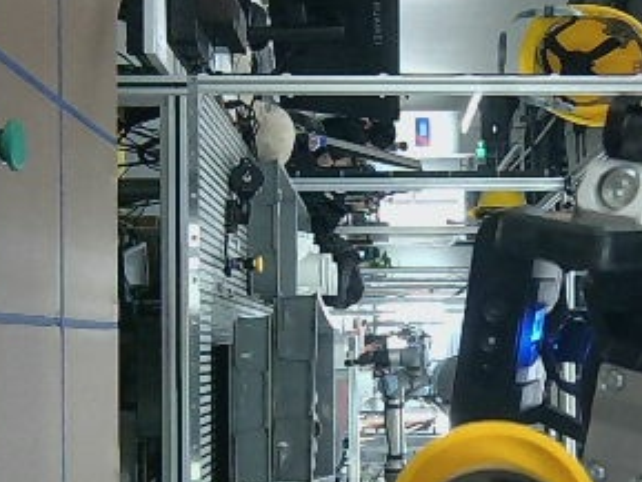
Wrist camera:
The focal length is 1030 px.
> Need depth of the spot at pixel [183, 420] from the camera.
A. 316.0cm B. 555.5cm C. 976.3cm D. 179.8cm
D
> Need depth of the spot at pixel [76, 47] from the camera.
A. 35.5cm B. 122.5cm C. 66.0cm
B
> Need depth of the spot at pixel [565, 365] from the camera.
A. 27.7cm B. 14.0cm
A
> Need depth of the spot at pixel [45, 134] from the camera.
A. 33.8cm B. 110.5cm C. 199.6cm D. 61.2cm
B
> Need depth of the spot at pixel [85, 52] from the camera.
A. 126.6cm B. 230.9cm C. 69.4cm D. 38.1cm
A
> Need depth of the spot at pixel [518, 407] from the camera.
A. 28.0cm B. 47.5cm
A
